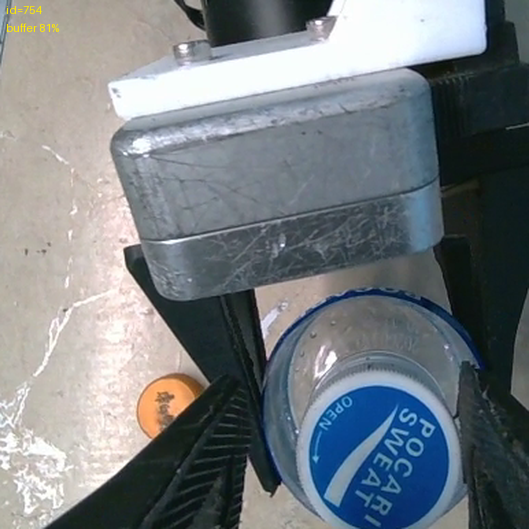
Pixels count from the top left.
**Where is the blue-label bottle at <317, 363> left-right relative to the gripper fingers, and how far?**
Left: 0.3 inches.

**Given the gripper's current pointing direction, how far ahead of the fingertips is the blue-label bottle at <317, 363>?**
~1.0 inches.

